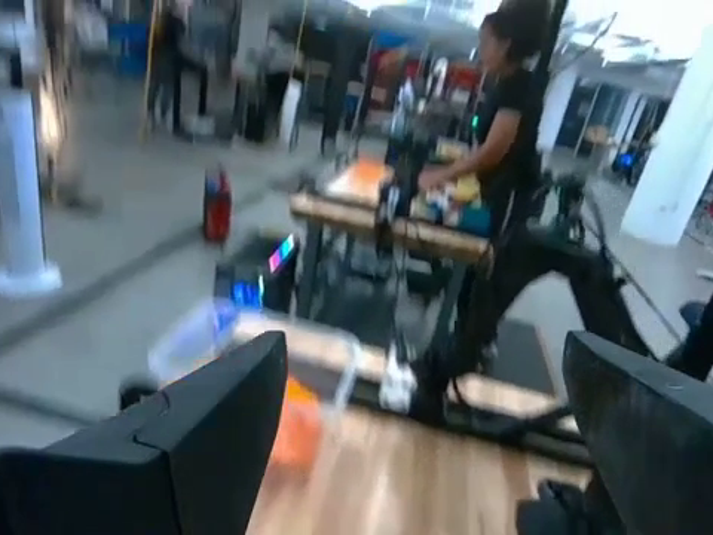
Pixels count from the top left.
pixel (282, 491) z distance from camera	64.8 cm
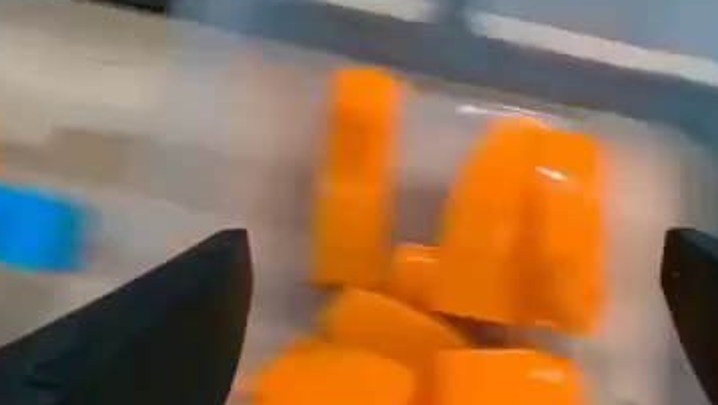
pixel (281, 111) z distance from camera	34.5 cm
